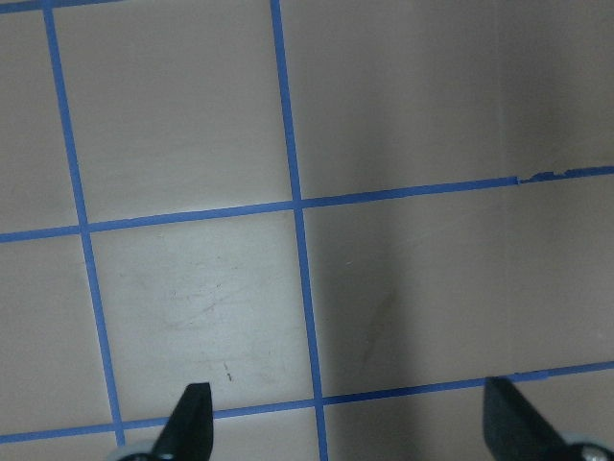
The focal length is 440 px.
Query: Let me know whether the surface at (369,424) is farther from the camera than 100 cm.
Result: no
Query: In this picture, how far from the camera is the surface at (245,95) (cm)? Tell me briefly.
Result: About 49.0 cm.
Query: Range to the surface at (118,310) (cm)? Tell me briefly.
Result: 51.5 cm.
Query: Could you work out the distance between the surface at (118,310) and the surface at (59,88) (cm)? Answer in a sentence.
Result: It's about 25.4 cm.
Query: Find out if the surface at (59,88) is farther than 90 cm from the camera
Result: no
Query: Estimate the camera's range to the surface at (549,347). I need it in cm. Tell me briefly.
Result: 54.1 cm.
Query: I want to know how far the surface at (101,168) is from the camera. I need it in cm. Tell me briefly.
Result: Somewhere near 49.4 cm.
